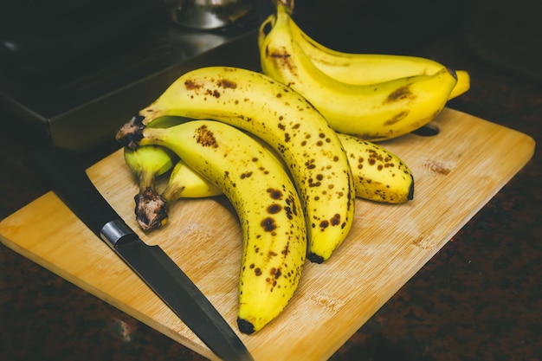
How far away does the banana tip @ 131,132 sit from the point where this was shot?
around 74.2 cm
How much farther than the spot at pixel 37,266 is the spot at pixel 538,65 from the camera?
around 18.6 cm
What's the distance to the banana with brown spots @ 364,170 from the camera position?
around 74.3 cm
What is the distance between the camera and the black knife handle @ 73,186?
around 74.3 cm
what is distance of the spot at pixel 259,125 to the camera
around 74.0 cm
